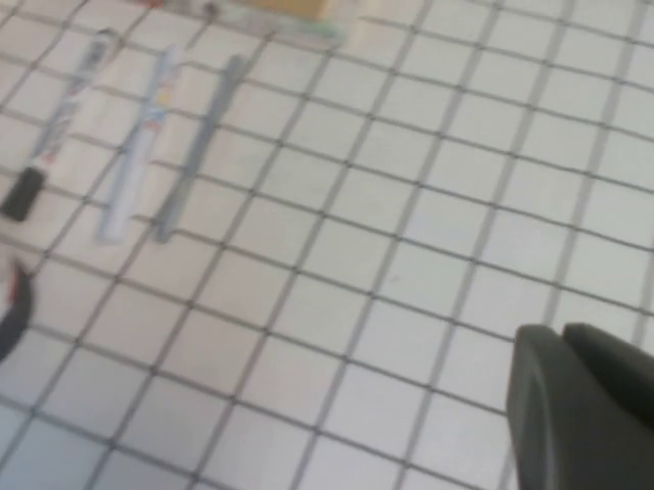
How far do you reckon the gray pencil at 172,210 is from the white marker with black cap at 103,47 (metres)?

around 0.157 m

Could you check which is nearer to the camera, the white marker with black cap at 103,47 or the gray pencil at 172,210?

the gray pencil

